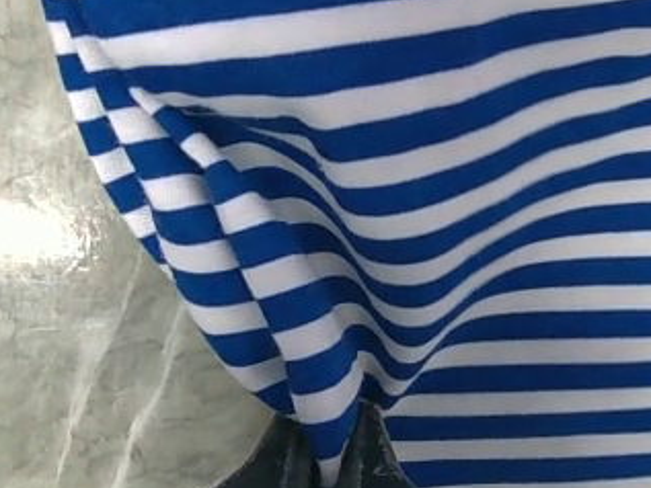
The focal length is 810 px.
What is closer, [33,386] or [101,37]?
[101,37]

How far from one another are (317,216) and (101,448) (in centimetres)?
6.6

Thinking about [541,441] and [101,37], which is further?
[541,441]

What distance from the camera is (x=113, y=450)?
15.4 cm

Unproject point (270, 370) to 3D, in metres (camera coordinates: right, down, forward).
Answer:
(-0.009, 0.021, 0.131)

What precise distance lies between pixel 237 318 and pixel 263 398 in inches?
0.61

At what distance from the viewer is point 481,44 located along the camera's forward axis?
0.396 ft

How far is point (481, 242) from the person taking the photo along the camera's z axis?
0.440ft

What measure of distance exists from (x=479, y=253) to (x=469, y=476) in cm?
4.8

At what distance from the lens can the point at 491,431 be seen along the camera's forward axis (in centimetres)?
15.1

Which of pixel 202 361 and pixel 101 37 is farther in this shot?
pixel 202 361

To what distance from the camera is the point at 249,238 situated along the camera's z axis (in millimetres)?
121

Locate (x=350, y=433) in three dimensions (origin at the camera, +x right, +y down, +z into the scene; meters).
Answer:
(0.004, 0.029, 0.122)

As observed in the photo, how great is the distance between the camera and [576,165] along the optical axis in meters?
0.133

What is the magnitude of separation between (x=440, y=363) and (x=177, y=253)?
2.07 inches

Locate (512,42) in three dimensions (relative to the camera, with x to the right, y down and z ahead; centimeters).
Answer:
(2.8, -3.0, 12.1)

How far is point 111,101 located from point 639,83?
3.20 inches

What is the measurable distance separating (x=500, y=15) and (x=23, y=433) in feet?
0.366

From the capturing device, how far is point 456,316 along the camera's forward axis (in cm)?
14.1

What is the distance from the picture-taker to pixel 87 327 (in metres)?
0.145

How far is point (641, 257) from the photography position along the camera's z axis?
0.461 ft
